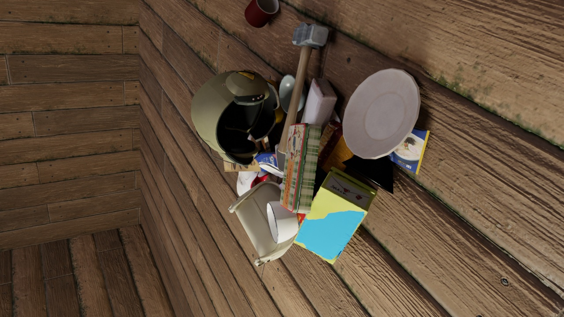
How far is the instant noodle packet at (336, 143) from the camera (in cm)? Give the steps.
Edge pixels: (332, 120), (327, 173)
True span ≈ 12.8 cm
Apparent span = √((332 − 327)² + (173 − 120)²) = 53 px
Focal length ≈ 400 px
Distance = focal length × true span / apparent span = 400 × 12.8 / 53 = 96.6 cm
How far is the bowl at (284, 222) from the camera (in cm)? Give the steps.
Edge pixels: (277, 201), (277, 243)
True span ≈ 11.7 cm
Apparent span = 243 − 201 = 42 px
Distance = focal length × true span / apparent span = 400 × 11.7 / 42 = 111.4 cm
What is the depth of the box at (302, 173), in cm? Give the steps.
Edge pixels: (306, 123), (295, 213)
True span ≈ 21.1 cm
Apparent span = √((306 − 295)² + (213 − 123)²) = 91 px
Distance = focal length × true span / apparent span = 400 × 21.1 / 91 = 92.7 cm
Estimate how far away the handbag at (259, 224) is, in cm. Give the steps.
Edge pixels: (248, 190), (280, 257)
True span ≈ 22.6 cm
Apparent span = √((280 − 248)² + (257 − 190)²) = 74 px
Distance = focal length × true span / apparent span = 400 × 22.6 / 74 = 122.2 cm
